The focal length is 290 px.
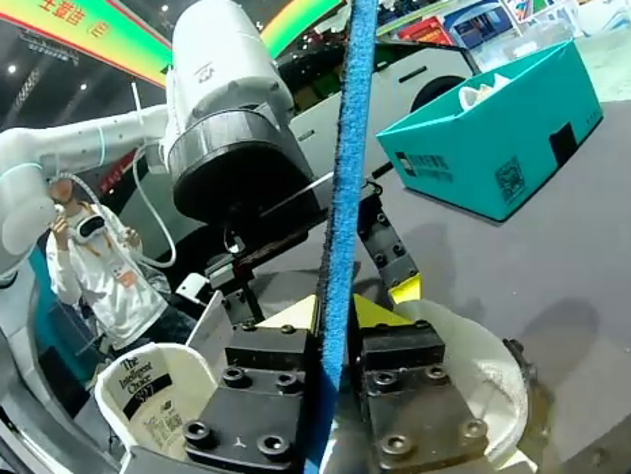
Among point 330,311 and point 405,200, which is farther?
point 405,200

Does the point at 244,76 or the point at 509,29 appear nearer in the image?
the point at 244,76

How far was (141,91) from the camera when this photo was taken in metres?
5.200

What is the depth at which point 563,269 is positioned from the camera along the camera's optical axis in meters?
0.176

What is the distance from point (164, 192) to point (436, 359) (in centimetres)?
286.0

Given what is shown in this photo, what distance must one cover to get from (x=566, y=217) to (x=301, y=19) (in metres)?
6.987

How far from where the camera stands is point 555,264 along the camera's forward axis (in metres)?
0.188

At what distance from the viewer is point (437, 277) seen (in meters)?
0.301

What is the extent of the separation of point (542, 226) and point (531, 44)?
21.180 ft

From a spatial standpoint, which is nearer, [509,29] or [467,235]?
[467,235]

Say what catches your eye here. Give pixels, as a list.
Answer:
- insole (349,125)

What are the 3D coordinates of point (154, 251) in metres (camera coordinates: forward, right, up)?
(2.600, -1.634, -0.203)

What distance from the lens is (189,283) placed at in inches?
73.27

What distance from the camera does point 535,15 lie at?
10.970ft

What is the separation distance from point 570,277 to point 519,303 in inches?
1.99

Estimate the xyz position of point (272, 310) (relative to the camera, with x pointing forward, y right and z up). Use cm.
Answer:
(50.9, -7.9, -13.4)

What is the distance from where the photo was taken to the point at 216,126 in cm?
13.2

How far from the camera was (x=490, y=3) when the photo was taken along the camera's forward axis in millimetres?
4374
